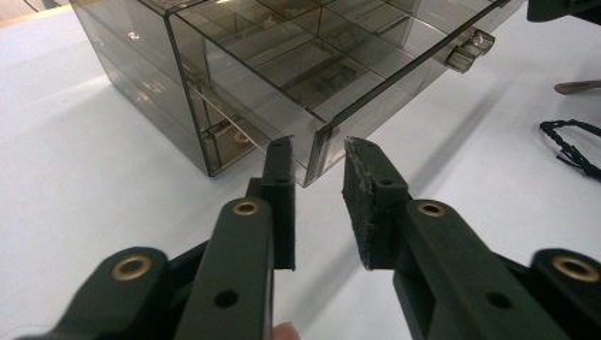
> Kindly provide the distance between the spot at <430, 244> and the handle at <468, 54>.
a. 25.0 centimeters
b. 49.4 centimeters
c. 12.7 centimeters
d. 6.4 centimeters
c.
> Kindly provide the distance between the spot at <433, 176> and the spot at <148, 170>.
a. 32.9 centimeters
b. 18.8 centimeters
b.
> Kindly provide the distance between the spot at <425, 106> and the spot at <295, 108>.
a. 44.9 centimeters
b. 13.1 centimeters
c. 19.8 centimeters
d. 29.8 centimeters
c.
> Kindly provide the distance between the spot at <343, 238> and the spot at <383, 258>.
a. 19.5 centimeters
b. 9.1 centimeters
b.
